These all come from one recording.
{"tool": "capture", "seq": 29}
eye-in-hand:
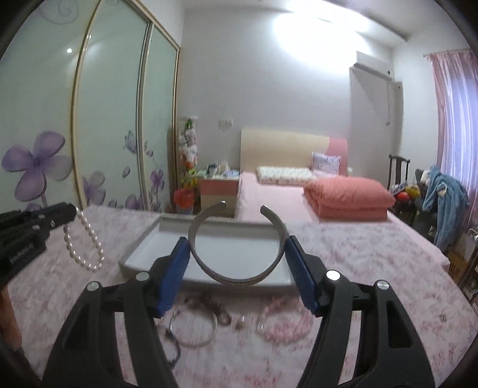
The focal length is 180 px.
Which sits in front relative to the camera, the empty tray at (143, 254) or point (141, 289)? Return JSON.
{"answer": "point (141, 289)"}
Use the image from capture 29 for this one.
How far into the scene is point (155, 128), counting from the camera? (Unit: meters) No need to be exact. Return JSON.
{"answer_m": 1.7}
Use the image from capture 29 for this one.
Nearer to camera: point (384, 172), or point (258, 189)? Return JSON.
{"answer": "point (258, 189)"}
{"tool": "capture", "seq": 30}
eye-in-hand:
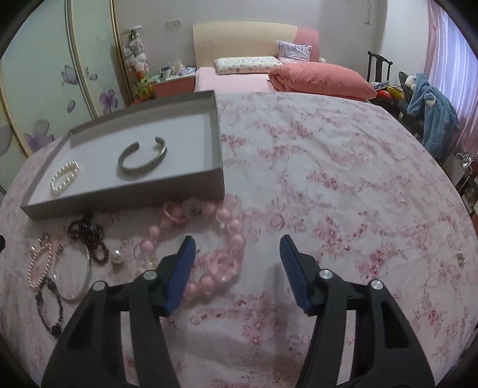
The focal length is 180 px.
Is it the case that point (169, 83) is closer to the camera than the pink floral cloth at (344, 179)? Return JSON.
{"answer": false}
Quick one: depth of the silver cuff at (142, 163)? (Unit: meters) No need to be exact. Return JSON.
{"answer_m": 0.2}
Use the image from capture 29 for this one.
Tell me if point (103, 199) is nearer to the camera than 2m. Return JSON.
{"answer": true}
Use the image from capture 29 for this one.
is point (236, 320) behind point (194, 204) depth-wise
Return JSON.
{"answer": false}
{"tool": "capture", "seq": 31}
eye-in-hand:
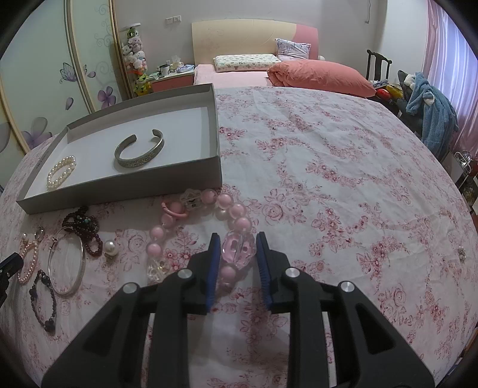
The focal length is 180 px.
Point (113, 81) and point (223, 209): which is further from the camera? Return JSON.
{"answer": "point (113, 81)"}
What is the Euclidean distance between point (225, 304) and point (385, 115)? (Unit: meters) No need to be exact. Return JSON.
{"answer_m": 0.5}
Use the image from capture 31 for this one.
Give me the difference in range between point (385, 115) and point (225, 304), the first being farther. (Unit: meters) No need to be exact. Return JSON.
{"answer_m": 0.2}
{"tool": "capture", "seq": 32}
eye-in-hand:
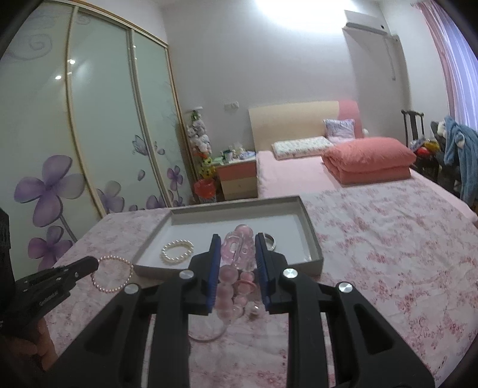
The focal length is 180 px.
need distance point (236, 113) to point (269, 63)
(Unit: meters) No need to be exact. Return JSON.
{"answer_m": 0.8}
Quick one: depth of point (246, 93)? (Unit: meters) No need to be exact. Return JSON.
{"answer_m": 2.0}
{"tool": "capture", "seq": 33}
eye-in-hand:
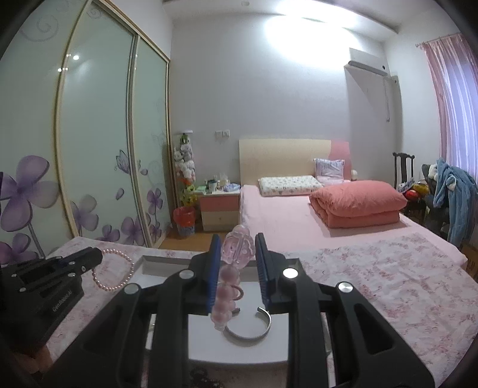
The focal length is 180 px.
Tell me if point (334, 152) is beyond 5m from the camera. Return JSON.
{"answer": false}
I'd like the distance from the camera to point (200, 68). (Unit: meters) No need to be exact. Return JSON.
{"answer_m": 1.9}
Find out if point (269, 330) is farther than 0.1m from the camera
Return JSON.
{"answer": true}
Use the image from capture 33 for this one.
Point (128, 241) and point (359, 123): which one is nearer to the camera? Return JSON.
{"answer": "point (128, 241)"}
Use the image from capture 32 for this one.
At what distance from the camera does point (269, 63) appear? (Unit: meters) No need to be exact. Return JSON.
{"answer_m": 1.8}
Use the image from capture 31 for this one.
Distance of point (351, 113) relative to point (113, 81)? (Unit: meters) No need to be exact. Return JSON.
{"answer_m": 2.2}
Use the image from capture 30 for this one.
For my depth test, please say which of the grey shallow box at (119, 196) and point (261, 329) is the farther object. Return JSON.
{"answer": "grey shallow box at (119, 196)"}
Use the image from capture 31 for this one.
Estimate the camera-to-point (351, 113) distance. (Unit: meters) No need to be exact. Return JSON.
{"answer_m": 0.3}
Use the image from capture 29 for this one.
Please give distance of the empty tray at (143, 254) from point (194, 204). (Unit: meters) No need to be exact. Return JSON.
{"answer_m": 2.0}
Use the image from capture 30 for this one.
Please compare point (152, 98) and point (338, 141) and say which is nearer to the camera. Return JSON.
{"answer": "point (338, 141)"}
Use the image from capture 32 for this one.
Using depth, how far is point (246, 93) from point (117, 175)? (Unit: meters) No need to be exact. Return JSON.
{"answer_m": 1.7}
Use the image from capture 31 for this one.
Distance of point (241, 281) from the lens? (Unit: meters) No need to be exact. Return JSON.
{"answer_m": 0.1}
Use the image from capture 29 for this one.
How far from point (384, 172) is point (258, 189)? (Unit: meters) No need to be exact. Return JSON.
{"answer_m": 2.3}
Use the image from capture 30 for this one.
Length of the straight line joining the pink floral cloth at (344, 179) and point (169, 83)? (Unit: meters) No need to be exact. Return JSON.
{"answer_m": 1.9}
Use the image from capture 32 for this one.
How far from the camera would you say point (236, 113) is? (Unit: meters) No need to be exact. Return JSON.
{"answer_m": 2.2}
